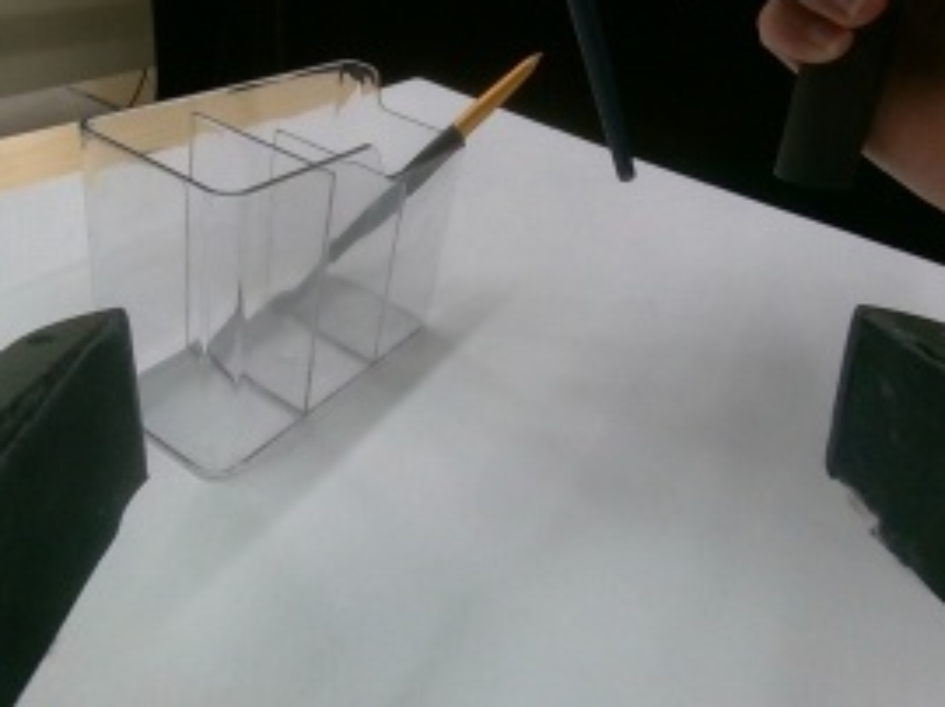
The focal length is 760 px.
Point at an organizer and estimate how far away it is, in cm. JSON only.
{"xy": [267, 225], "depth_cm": 20.3}
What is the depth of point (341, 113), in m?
0.306
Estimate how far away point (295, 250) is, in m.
0.220
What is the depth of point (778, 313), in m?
0.394
